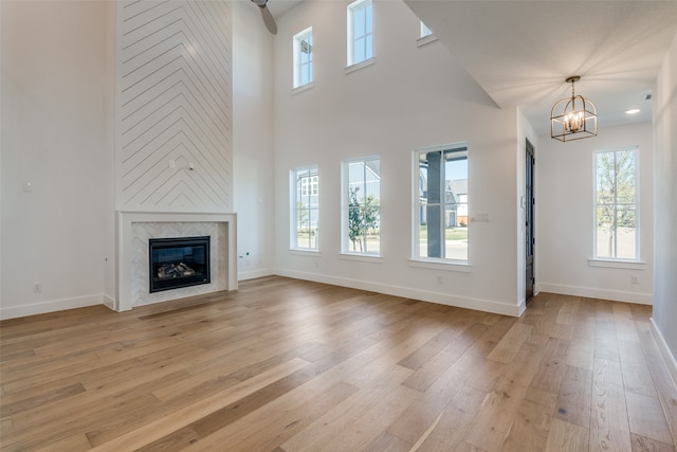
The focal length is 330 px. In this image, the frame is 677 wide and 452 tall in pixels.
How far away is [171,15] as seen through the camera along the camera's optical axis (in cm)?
472

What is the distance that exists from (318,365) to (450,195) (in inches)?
119

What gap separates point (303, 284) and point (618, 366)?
4299mm

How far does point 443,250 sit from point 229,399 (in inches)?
134

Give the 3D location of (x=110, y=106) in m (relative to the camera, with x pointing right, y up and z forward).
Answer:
(-3.05, 1.60, 4.37)

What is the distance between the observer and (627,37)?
2393 millimetres

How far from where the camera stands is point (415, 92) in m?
4.71

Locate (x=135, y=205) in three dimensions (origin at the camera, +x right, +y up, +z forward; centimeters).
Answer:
(-274, 27, 442)

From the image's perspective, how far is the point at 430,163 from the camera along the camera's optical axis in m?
4.73

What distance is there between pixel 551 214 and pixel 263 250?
16.9ft

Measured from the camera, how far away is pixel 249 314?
400cm

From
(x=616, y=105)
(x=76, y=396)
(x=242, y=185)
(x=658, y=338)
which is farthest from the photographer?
(x=242, y=185)

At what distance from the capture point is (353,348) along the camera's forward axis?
296 cm

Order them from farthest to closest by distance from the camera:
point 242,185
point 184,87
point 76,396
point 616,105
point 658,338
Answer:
point 242,185
point 184,87
point 616,105
point 658,338
point 76,396

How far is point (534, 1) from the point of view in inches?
79.0

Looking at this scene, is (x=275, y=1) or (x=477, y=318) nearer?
(x=477, y=318)

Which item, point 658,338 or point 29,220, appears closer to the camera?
point 658,338

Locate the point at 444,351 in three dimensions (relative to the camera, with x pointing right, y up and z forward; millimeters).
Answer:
(937, -1109, 2879)

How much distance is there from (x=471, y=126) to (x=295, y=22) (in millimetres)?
4314

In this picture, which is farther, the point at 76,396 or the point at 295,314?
the point at 295,314

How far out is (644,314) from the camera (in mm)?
3961

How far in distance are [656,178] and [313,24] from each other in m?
5.66

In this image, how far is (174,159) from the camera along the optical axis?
4781 millimetres
